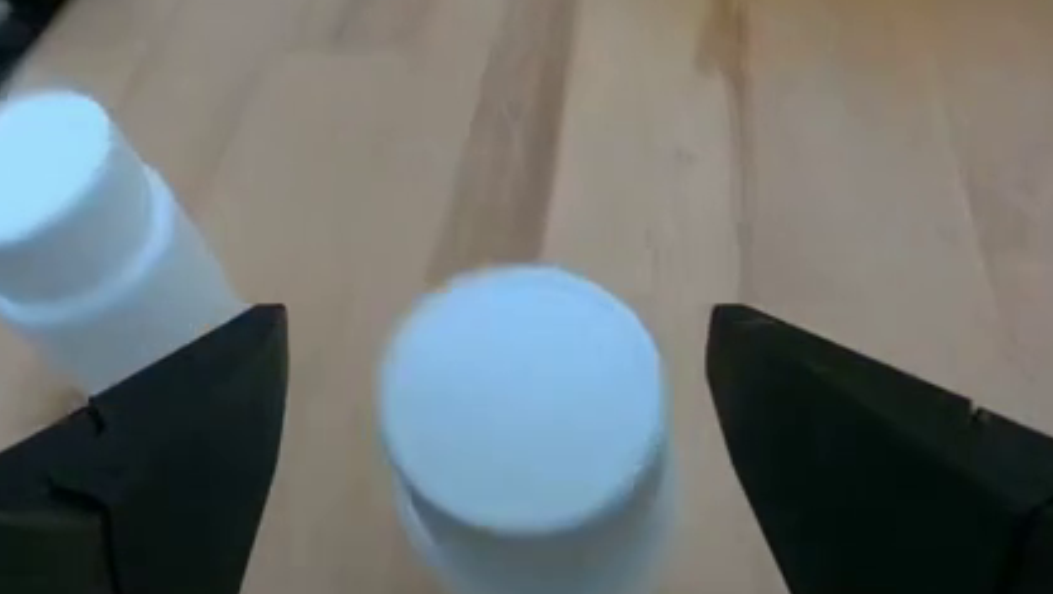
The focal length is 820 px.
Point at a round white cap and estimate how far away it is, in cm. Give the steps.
Pixel: (521, 382)
Edges: (383, 409), (663, 391)
Span in pixels = √((663 - 383)² + (409 - 391)²) = 281 px
Physical span ≈ 3.4 cm
Distance from the camera = focal length · physical span / span in pixels = 820 · 3.4 / 281 = 9.9 cm
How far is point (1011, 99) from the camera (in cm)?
20.3
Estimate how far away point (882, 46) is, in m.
0.22
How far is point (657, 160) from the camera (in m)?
0.21
